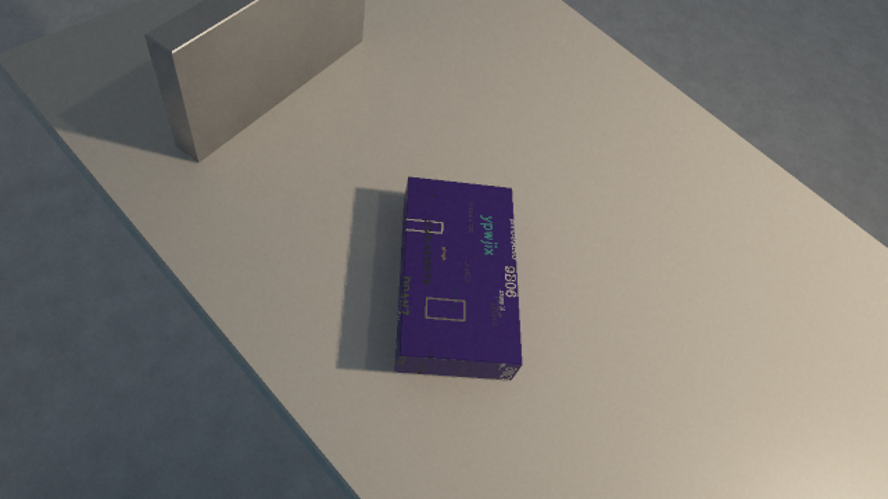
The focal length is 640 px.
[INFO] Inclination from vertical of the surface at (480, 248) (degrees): 90 degrees
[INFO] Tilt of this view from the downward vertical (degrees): 33 degrees
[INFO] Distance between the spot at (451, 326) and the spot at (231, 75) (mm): 259 mm
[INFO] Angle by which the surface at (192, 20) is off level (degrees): 0 degrees
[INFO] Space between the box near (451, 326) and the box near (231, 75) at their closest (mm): 148 mm
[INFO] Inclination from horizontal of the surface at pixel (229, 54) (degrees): 90 degrees
